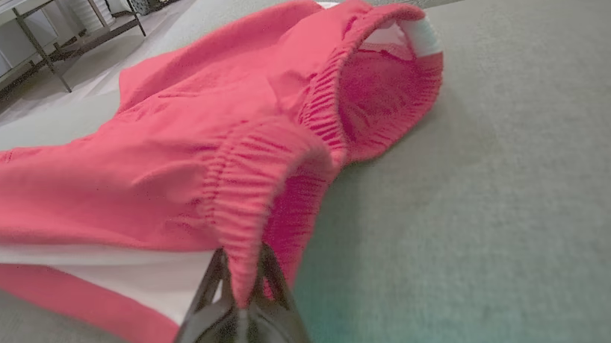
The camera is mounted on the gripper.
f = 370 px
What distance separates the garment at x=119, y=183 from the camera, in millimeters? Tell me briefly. The range from the camera to the garment at x=119, y=183 is 129 mm.
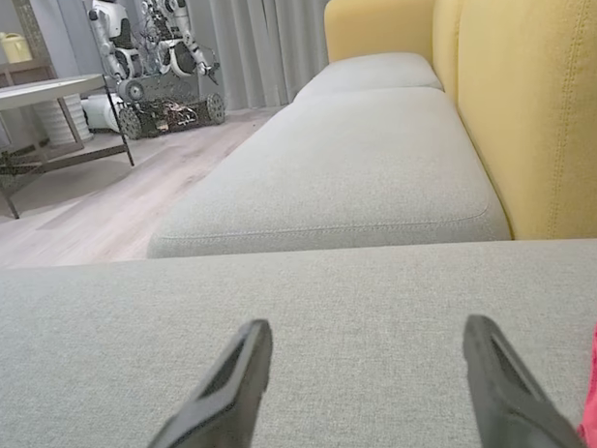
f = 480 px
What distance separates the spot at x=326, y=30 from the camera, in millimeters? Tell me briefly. The range from the camera to the spot at x=326, y=30 is 2937 mm.
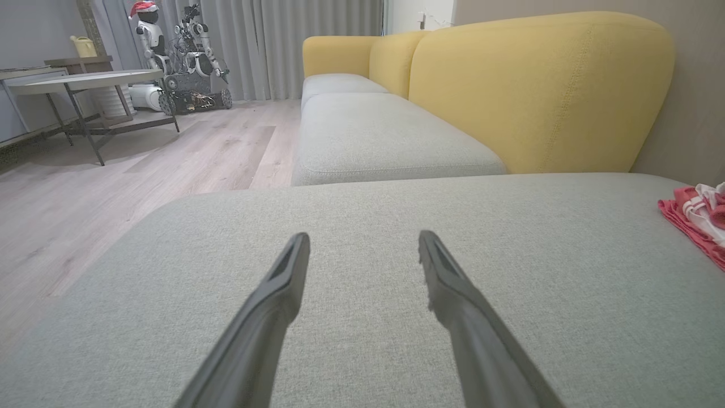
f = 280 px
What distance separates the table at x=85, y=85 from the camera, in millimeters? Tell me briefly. The range from the camera to the table at x=85, y=85 is 1393 mm.
